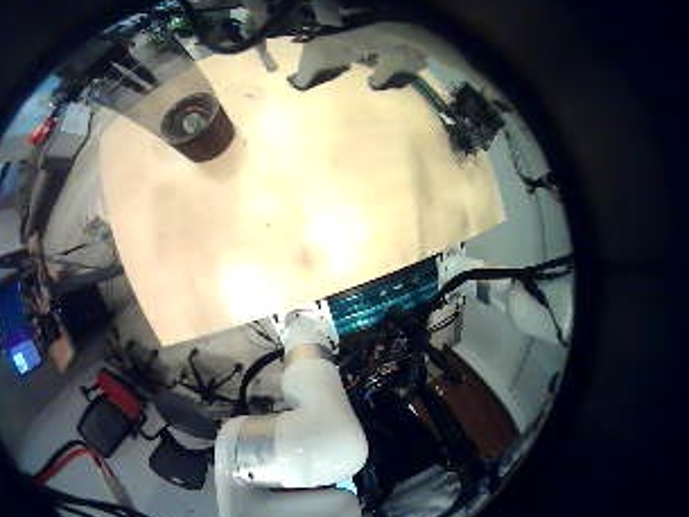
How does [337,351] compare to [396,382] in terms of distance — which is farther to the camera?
[396,382]

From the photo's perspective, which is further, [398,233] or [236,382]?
[236,382]

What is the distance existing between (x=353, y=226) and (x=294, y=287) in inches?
6.61

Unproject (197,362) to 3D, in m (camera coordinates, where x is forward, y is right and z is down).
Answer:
(0.841, -1.134, 0.856)

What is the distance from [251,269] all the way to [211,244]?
3.92 inches

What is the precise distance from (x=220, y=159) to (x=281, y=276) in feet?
0.898

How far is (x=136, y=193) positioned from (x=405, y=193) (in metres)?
0.615

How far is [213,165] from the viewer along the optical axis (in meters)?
0.250

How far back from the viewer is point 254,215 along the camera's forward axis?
286 millimetres

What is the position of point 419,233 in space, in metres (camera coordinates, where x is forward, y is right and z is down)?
(0.401, 0.172, -0.058)

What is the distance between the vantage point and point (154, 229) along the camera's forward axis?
21.0cm

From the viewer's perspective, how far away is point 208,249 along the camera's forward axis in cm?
26.0

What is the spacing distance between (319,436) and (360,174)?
40.9 cm

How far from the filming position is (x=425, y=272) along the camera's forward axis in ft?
1.554

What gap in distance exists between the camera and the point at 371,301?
1.450 ft

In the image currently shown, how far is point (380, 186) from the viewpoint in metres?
0.362

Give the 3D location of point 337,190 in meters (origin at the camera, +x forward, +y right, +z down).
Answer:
(0.334, -0.007, -0.131)

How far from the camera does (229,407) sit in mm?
894

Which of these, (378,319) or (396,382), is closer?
(378,319)

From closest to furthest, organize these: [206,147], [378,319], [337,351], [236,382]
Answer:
[206,147] < [337,351] < [378,319] < [236,382]

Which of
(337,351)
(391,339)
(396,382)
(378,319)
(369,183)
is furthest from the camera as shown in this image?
(396,382)

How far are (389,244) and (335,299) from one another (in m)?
0.171

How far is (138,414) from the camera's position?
0.694ft
